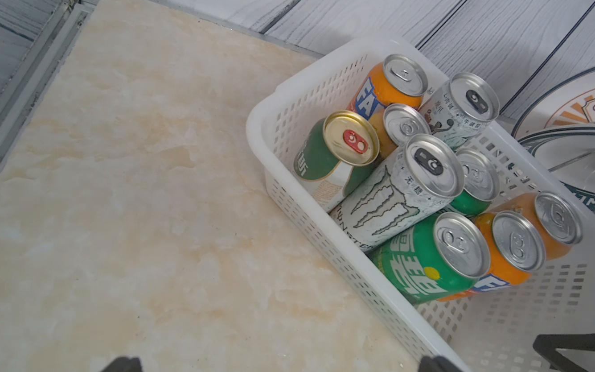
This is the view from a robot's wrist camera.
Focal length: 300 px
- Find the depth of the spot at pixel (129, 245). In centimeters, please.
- About 27.2 cm from the camera.
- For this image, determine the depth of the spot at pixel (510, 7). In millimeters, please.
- Approximately 448 mm.
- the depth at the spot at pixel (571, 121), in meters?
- It's roughly 0.409 m from the lens.
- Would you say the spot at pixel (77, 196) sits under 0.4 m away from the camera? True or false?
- true
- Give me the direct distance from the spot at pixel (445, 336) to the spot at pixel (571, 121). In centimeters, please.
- About 29.8 cm, straight-line.
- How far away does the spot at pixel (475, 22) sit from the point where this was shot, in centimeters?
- 46.4 cm or so.
